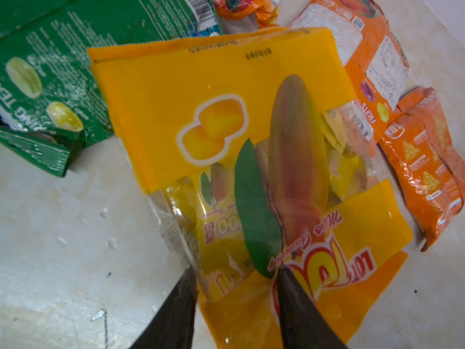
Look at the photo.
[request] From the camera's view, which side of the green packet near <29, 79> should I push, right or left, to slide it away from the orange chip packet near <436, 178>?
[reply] right
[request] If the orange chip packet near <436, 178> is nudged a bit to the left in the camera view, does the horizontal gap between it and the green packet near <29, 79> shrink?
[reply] yes
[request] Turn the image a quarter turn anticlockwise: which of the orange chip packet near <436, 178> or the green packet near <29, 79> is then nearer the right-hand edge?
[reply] the orange chip packet
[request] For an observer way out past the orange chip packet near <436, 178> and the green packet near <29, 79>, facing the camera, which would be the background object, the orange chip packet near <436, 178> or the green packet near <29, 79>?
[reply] the green packet
